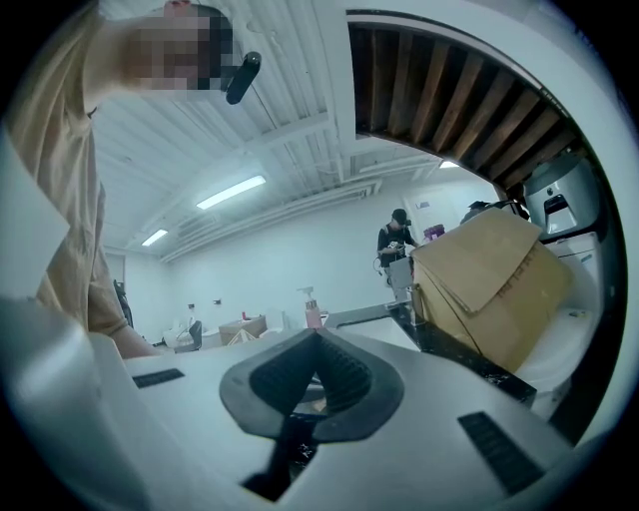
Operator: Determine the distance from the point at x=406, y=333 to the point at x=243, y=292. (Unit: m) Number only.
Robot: 3.41
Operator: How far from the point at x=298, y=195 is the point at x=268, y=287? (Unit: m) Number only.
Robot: 2.07
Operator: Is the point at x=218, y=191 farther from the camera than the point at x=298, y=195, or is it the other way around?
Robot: point at x=298, y=195
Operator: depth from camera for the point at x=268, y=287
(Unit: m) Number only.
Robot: 3.06
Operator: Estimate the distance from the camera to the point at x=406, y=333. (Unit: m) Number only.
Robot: 0.50
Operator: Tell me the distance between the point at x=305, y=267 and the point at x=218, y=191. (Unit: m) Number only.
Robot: 2.15
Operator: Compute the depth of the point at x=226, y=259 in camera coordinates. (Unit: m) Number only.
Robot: 3.36
